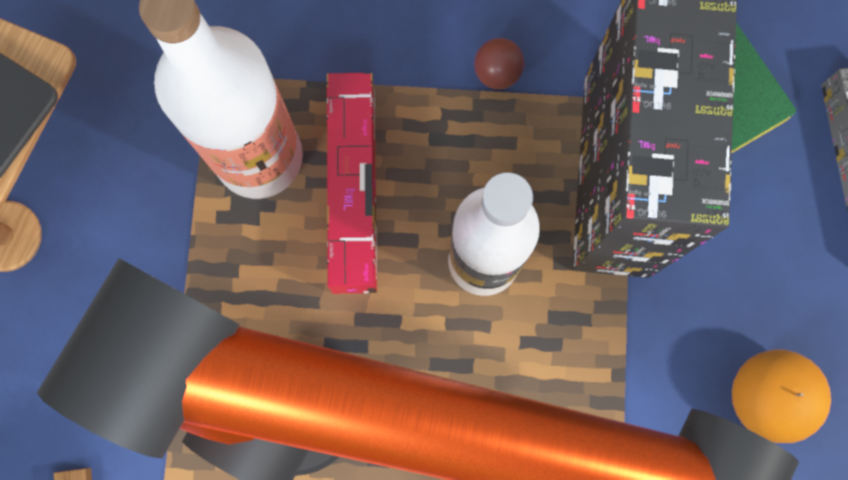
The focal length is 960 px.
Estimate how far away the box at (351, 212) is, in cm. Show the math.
True span ≈ 18.1 cm
Edges: (350, 73), (352, 293)
Apparent span = √((352 - 350)² + (293 - 73)²) = 220 px
Distance = focal length · true span / apparent span = 960 · 18.1 / 220 = 79.0 cm
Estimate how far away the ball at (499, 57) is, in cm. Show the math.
True span ≈ 4.1 cm
Edges: (499, 38), (499, 88)
Apparent span = 88 - 38 = 50 px
Distance = focal length · true span / apparent span = 960 · 4.1 / 50 = 78.7 cm
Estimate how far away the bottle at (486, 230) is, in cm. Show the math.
True span ≈ 5.7 cm
Edges: (456, 215), (530, 252)
Apparent span = √((530 - 456)² + (252 - 215)²) = 83 px
Distance = focal length · true span / apparent span = 960 · 5.7 / 83 = 65.9 cm
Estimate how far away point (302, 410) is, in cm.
50.6
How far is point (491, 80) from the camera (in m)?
0.807
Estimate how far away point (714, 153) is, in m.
0.602
